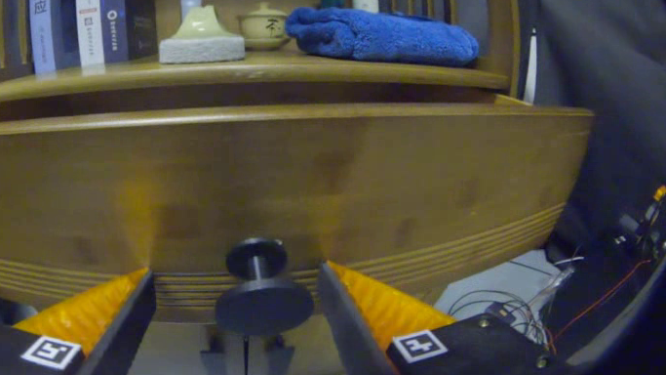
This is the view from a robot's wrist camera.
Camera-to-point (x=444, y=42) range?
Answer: 28.2cm
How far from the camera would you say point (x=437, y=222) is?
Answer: 17.9cm
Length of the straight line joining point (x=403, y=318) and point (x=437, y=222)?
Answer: 8.4cm
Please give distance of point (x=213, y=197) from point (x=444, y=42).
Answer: 28.7cm
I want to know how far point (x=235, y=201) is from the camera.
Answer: 12.7cm
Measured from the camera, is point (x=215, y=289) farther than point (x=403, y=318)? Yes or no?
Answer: Yes
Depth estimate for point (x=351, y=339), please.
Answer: 10.4cm
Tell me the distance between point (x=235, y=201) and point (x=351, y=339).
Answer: 7.9cm
